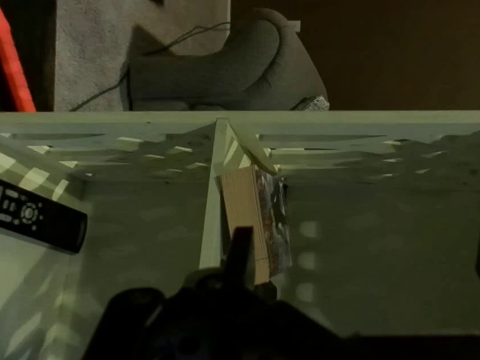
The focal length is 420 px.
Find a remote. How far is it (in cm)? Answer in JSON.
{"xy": [8, 209], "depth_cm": 49.4}
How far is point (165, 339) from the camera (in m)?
0.110
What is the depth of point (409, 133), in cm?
38.3
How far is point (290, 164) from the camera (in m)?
0.494
